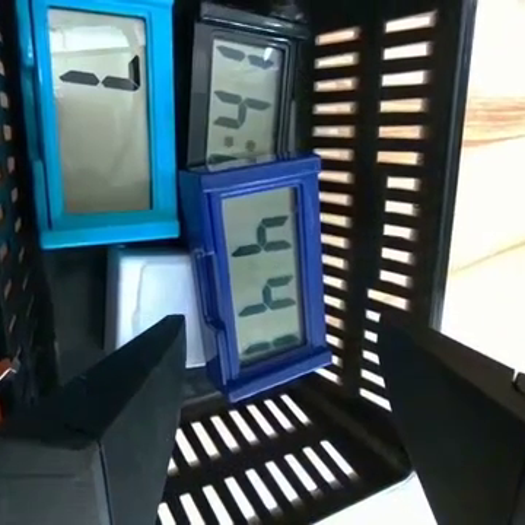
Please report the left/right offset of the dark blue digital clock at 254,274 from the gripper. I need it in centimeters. left 0.9 centimetres
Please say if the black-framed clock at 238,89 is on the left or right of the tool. left
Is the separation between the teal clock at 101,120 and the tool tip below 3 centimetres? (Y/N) N
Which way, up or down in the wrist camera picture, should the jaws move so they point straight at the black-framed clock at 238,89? up
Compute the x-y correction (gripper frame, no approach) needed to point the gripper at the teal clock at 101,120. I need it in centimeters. left 4.6 centimetres and up 4.8 centimetres
